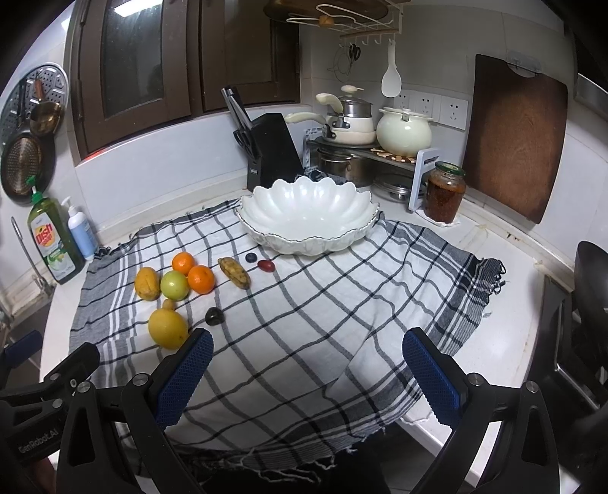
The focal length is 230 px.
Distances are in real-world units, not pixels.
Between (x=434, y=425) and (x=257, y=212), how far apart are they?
1.647 feet

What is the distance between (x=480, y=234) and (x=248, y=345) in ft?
1.982

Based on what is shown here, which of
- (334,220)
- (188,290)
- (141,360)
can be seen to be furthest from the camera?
(334,220)

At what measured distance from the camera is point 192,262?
15.28 inches

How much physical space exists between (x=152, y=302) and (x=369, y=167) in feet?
2.193

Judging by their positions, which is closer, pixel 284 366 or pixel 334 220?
pixel 284 366

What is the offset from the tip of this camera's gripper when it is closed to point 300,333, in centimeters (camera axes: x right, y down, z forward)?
(-1.0, 6.0, 17.2)

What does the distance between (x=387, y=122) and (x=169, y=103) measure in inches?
23.49

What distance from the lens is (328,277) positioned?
38.5 centimetres

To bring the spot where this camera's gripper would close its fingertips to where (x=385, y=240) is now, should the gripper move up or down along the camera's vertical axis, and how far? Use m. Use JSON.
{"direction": "up", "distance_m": 0.079}

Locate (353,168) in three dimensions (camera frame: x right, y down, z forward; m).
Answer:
(0.135, -0.274, 0.649)

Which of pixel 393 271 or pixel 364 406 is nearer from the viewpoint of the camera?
pixel 364 406

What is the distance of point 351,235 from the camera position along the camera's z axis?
0.368m

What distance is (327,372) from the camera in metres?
0.260

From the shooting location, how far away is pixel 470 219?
564 millimetres

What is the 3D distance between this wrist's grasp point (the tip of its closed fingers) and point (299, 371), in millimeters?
162

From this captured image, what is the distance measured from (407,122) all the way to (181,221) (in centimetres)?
63.6

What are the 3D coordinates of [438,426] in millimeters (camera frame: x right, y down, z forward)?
(150, 190, 188)

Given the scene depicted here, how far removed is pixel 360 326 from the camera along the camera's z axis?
307 millimetres

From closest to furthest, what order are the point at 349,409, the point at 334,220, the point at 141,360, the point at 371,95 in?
the point at 349,409 → the point at 141,360 → the point at 334,220 → the point at 371,95

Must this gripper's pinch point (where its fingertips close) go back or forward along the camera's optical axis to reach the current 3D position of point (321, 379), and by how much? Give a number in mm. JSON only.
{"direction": "forward", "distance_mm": 124}

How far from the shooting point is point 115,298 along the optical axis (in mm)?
338

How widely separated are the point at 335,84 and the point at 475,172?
0.557m

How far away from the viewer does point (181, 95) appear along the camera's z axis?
452mm

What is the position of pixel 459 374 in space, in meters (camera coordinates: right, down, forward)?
(0.056, 0.041, 0.065)

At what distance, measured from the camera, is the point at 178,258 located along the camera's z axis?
0.377 m
